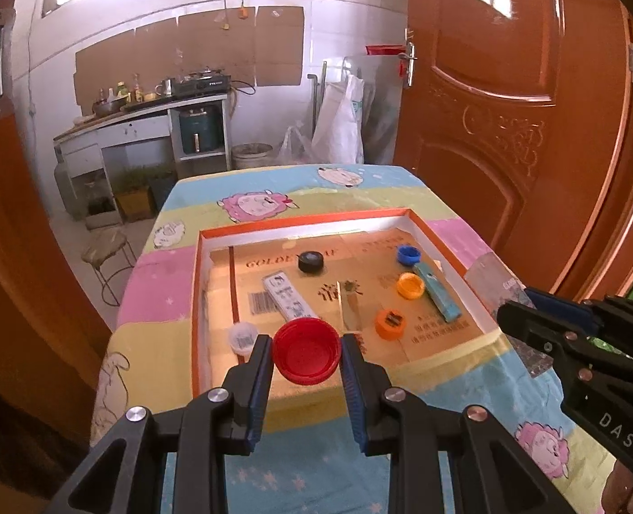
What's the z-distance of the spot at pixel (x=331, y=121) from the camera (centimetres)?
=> Roughly 134.7 cm from the viewpoint.
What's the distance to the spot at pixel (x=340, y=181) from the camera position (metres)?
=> Depth: 0.536 m.
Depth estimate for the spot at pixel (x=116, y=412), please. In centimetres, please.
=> Looks like 16.3 cm.
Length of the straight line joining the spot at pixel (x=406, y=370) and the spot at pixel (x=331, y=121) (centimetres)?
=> Roughly 140.3 cm.
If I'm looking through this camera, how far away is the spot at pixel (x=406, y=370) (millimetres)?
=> Close to 203 mm.
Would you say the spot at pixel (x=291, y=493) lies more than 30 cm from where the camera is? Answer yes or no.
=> No.
